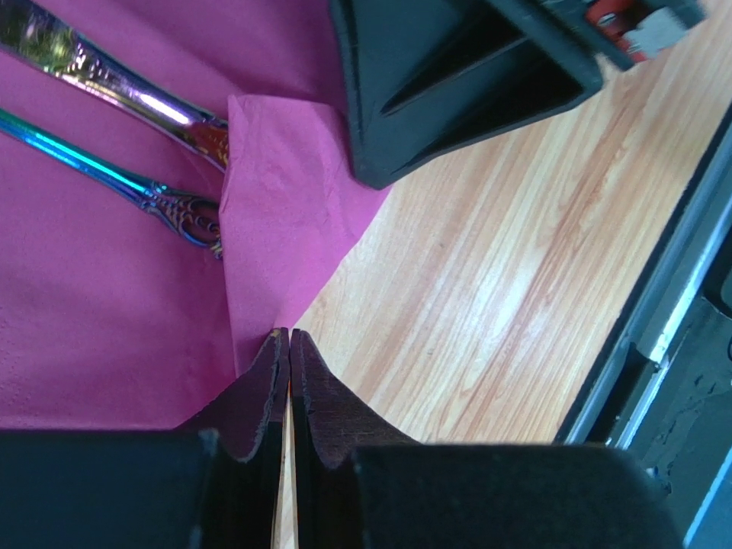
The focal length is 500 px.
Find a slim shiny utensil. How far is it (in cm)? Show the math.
Position in the image: (15, 24)
Edge pixels: (66, 83), (89, 41)
Span in pixels = sqrt((89 - 66)**2 + (83 - 41)**2) = 48 px
True span ~ 1.4 cm
Distance from the camera = focal length * true span / span in pixels = 500 * 1.4 / 48 = 14.6 cm
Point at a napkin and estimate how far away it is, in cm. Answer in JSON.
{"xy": [43, 315], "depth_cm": 14.8}
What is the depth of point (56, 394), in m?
0.153
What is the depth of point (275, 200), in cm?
15.6
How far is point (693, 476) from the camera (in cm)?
31.1
